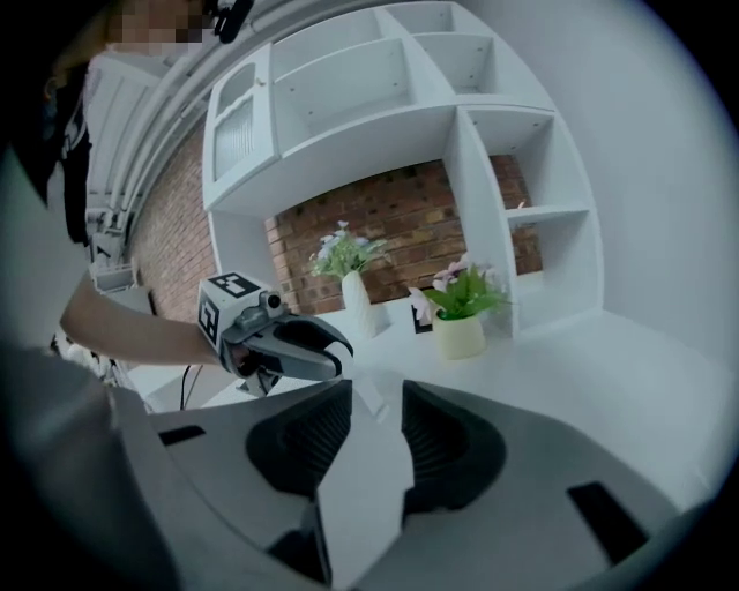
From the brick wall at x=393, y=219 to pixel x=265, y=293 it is 517 mm.
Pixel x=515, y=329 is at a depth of 298 mm.
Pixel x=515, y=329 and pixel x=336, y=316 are 532 mm apart.
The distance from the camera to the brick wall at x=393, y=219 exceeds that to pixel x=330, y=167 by 177 mm.
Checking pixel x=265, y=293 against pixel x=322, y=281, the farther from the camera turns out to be pixel x=322, y=281.
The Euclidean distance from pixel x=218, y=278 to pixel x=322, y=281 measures 518 mm.
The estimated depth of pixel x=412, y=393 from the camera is 91 mm.
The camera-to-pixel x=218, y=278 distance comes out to 174 mm.
